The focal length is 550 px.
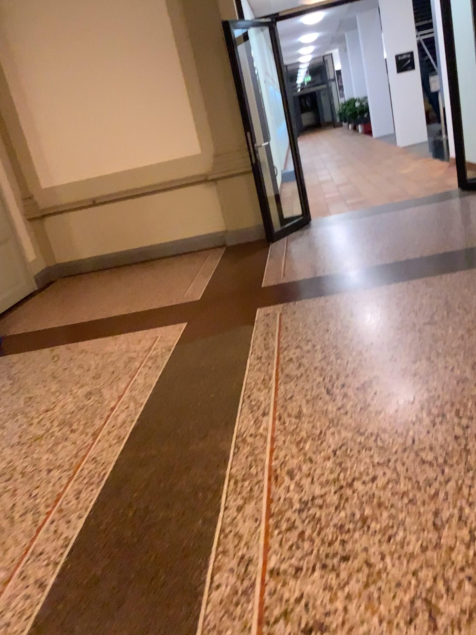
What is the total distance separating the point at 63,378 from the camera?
3736mm

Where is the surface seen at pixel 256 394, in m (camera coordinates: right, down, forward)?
(0.10, 0.40, 2.88)

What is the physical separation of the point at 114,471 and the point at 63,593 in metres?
0.67

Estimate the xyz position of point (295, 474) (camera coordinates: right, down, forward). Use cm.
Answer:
(23, 62, 218)

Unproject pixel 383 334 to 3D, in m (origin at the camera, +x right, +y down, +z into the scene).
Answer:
(0.86, 0.10, 3.26)

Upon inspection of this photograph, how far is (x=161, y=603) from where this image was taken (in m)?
1.72

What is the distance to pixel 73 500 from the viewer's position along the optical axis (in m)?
2.36

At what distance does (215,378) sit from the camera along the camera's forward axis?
3.18 m

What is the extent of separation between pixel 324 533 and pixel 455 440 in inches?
26.6

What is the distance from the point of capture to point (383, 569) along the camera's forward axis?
1661 millimetres

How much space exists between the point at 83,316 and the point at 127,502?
297 centimetres

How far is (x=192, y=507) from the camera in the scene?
2.13m

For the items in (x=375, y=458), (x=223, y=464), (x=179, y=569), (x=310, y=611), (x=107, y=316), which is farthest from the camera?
(x=107, y=316)

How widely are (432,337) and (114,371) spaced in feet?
6.56

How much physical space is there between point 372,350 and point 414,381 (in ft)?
1.52

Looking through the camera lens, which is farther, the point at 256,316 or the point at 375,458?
the point at 256,316

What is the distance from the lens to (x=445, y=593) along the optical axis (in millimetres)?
1538

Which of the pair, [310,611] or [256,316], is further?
[256,316]

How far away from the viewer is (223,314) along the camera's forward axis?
14.0 ft

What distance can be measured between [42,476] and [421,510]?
171 centimetres

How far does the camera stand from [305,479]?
2141 millimetres

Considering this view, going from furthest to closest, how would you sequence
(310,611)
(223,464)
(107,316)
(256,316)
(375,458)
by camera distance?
(107,316) → (256,316) → (223,464) → (375,458) → (310,611)
